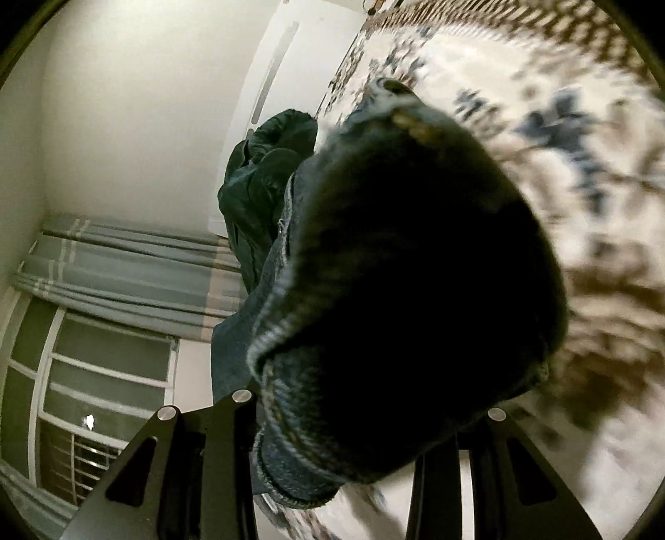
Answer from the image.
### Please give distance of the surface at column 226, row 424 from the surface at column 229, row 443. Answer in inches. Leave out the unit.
0.4

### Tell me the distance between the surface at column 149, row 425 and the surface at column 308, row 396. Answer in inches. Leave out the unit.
2.6

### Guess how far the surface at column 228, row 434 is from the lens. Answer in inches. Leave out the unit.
2.6

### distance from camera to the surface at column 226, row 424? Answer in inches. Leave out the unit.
2.8

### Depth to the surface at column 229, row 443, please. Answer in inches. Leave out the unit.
2.4

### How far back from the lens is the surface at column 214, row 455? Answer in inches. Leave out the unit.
2.2

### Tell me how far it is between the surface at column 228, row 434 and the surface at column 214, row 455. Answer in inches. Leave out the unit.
0.4

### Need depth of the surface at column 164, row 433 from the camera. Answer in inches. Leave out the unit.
2.3

